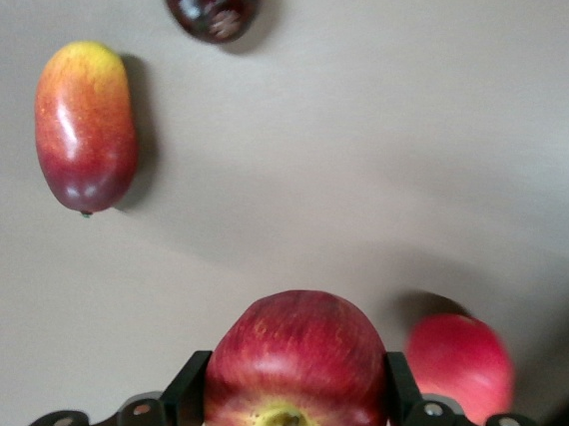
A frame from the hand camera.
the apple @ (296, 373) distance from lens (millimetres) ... 125
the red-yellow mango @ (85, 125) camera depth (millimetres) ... 257
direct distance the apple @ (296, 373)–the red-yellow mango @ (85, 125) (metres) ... 0.23
